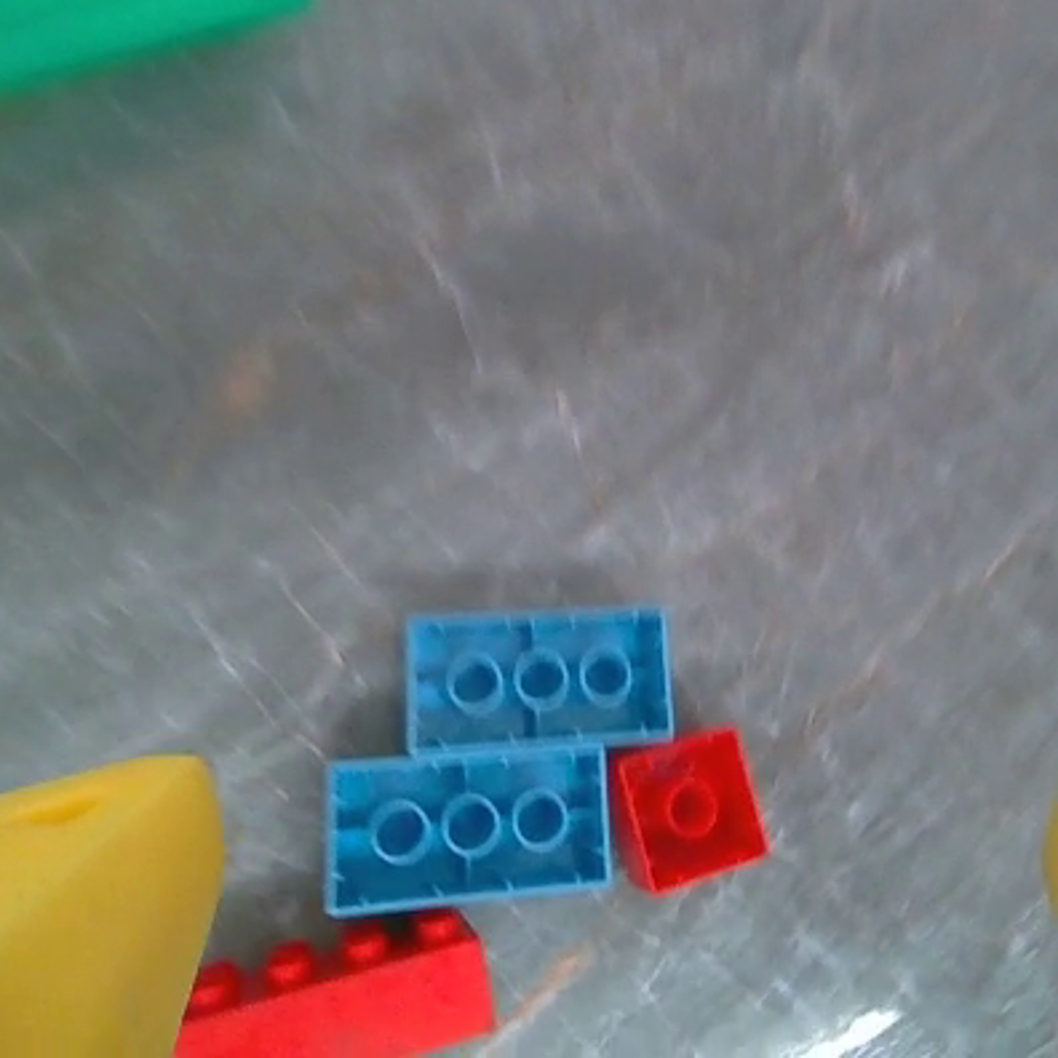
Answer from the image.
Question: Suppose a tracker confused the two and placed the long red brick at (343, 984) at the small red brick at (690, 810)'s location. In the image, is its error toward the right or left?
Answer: right

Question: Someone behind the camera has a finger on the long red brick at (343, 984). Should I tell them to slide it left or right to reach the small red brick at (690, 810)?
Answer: right

